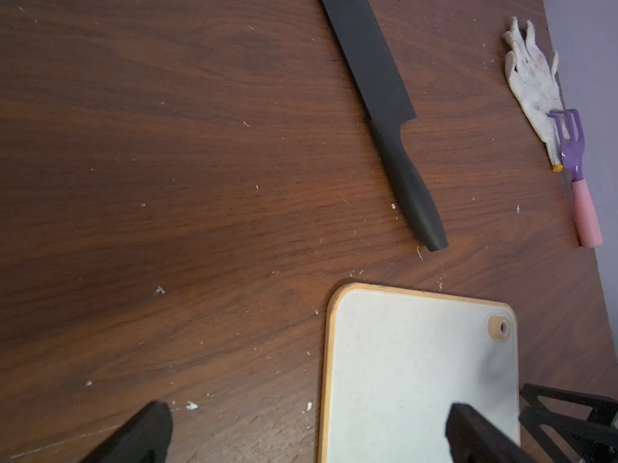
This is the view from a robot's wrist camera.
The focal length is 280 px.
range to pixel 554,427 (inches)	9.2
depth reading for pixel 302,249 (inches)	8.0
pixel 196,64 z distance from camera (inches)	7.4
pixel 447,82 depth (inches)	12.6
distance from pixel 302,249 to pixel 196,64 (inches)	5.3
